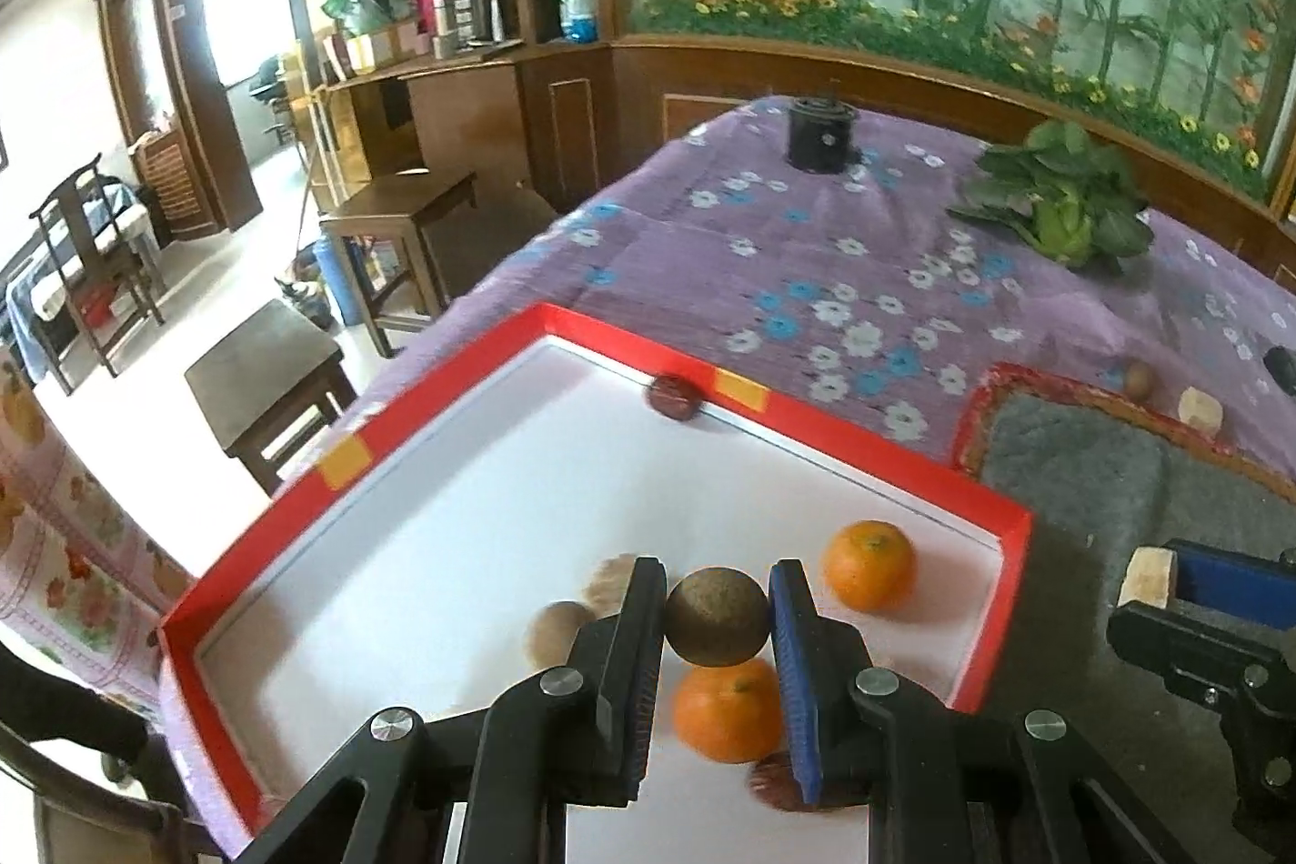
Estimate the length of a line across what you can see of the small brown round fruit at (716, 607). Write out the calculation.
Actual size ~ 2.1 cm
Edges: (716, 567), (716, 666)
Size in the image = 666 - 567 = 99 px
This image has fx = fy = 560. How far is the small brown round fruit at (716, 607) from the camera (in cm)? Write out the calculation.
Distance from the camera = focal length * actual size / size in the image = 560 * 2.1 / 99 = 11.9 cm
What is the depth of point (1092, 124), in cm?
92.4
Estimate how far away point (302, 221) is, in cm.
158.5
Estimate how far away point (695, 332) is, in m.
0.316
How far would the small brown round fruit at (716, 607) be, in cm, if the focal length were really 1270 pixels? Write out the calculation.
Distance from the camera = focal length * actual size / size in the image = 1270 * 2.1 / 99 = 26.9 cm
